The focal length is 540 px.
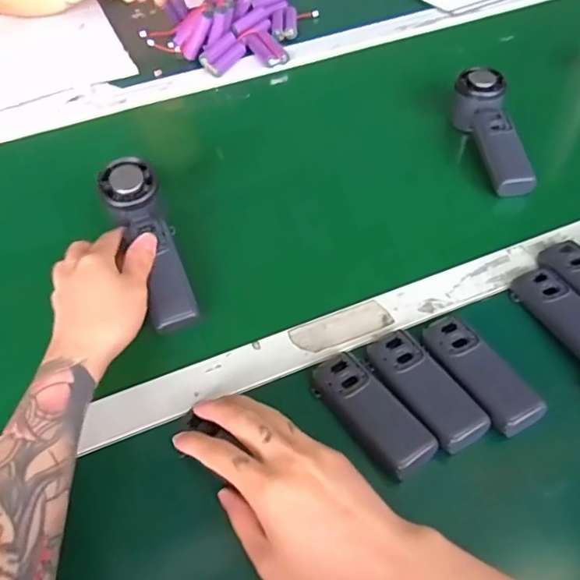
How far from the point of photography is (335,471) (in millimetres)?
333

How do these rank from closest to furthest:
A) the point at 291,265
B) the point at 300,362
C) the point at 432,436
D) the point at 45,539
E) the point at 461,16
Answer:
the point at 45,539, the point at 432,436, the point at 300,362, the point at 291,265, the point at 461,16

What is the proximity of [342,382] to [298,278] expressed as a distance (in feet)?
0.909

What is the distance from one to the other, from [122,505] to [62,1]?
703 mm

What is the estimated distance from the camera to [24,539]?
11.57 inches

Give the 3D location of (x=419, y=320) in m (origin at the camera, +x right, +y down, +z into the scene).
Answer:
(0.111, 0.027, 0.468)

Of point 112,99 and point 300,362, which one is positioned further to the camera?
point 112,99

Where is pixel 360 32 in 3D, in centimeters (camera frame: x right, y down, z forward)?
(10.0, -36.7, 77.1)

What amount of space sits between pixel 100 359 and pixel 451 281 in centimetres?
30.8

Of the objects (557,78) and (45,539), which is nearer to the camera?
(45,539)

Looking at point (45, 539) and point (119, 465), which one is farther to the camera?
point (119, 465)

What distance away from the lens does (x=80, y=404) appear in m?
0.364

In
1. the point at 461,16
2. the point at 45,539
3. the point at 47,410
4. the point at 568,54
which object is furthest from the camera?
the point at 568,54

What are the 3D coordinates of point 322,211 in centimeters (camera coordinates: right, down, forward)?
(4.0, -9.6, 66.4)

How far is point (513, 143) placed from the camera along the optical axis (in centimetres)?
56.9

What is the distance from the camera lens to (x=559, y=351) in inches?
17.51

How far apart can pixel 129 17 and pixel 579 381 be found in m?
0.789

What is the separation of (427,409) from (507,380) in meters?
0.065

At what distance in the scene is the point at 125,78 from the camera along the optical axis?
714 millimetres

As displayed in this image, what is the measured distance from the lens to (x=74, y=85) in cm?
70.1

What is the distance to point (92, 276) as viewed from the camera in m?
0.413

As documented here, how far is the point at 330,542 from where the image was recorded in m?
0.314

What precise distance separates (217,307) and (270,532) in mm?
394
